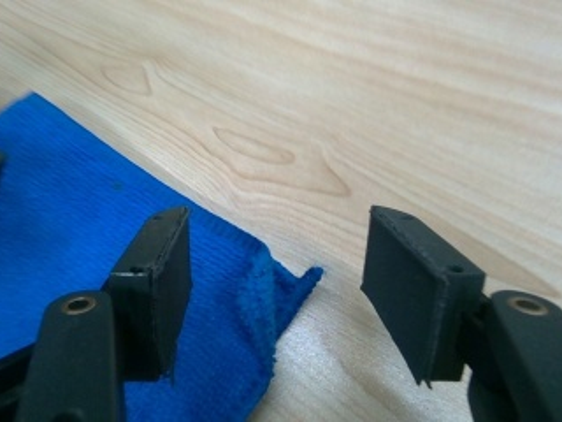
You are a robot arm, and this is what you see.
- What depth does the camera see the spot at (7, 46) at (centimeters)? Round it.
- Approx. 18cm.
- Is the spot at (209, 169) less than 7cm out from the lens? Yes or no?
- No.
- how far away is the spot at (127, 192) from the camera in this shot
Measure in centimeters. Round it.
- Approx. 13cm.
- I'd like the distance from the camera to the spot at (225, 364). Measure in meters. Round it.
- Approx. 0.09m.
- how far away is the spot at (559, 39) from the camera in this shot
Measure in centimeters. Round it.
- Approx. 18cm.
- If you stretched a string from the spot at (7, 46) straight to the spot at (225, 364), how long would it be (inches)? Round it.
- Approx. 8in.
